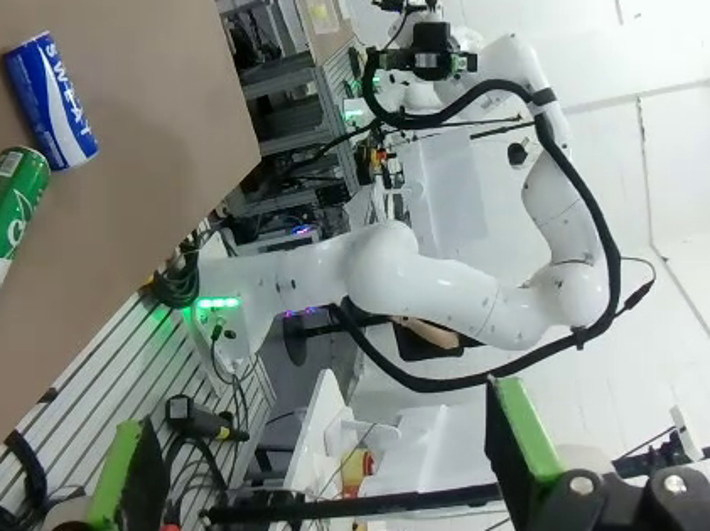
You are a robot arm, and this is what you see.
1. does the spot at pixel (49, 484) sit closer to the lens than the spot at pixel (150, 403) does
Yes or no?
yes
2. does the spot at pixel (115, 122) sit closer to the lens than the spot at pixel (209, 327) does
Yes or no?
yes
3. does the spot at pixel (688, 32) sit closer to the lens than the spot at pixel (255, 393) does
Yes or no?
no
4. How far is the spot at pixel (368, 459) from me, looking through this camera? Roughly is fine. Reply in plain English.
The camera is 1348 mm from the spot at pixel (368, 459).
